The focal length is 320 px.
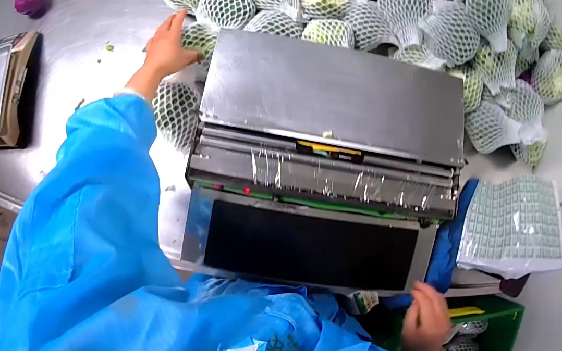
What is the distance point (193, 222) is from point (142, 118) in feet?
0.775

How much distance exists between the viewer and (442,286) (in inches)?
25.49

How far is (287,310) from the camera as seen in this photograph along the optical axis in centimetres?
31.1

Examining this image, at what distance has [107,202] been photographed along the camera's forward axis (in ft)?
0.987

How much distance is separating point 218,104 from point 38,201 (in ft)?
1.104

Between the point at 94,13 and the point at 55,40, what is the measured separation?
13.7 centimetres

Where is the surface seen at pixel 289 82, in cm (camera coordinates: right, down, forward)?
(1.6, -15.7, 52.7)

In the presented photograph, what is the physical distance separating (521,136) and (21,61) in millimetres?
1247

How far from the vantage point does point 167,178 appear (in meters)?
0.662

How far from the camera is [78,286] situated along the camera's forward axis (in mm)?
188

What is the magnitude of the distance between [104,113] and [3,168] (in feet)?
1.956

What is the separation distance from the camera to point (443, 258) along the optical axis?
2.106 feet

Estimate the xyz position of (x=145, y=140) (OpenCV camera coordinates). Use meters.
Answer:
(-0.180, -0.044, 0.398)

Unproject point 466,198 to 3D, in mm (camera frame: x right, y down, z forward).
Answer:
(454, 68, 687)

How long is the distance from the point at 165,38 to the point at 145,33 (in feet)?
0.849

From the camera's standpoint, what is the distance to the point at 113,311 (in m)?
0.178

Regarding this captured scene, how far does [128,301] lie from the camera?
7.51 inches

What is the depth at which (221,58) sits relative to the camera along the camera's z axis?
20.67 inches
